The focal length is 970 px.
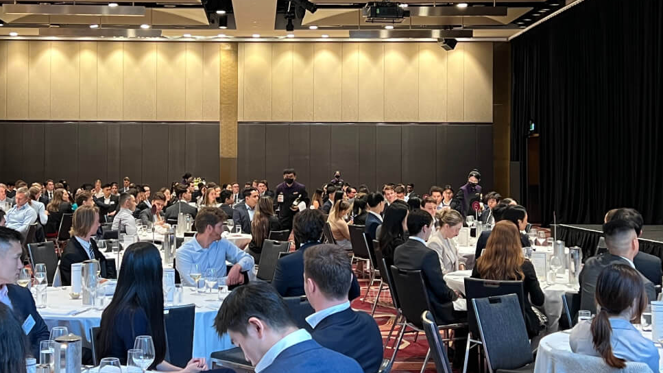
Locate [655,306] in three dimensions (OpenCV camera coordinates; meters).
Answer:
(1.59, 0.59, 4.92)

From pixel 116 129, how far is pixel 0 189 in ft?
29.0

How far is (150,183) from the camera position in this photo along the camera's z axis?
998 inches

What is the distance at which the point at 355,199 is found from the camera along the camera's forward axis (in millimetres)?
17436

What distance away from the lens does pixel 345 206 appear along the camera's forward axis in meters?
12.8

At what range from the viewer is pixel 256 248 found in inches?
371

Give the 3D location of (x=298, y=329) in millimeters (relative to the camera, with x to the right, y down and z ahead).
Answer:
(-99, 427, 2893)

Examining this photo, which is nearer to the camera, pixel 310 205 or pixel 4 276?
pixel 4 276

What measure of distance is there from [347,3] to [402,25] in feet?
7.04

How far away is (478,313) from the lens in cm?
557

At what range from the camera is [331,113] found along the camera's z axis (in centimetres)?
2568

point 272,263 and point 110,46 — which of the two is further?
point 110,46

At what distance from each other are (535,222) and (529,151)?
1950 mm

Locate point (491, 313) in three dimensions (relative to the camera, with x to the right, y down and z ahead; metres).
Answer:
(0.92, 0.74, 5.72)

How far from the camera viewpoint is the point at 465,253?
420 inches

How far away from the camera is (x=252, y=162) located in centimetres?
2544

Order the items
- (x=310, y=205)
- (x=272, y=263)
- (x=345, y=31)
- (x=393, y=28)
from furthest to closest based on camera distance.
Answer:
1. (x=345, y=31)
2. (x=393, y=28)
3. (x=310, y=205)
4. (x=272, y=263)

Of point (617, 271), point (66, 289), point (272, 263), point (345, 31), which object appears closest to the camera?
point (617, 271)

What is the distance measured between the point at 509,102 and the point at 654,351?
72.3ft

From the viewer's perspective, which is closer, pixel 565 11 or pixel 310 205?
pixel 310 205

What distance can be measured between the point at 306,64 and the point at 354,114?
5.96 feet

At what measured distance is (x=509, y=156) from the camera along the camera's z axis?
2557cm

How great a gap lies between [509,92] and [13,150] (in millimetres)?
13030
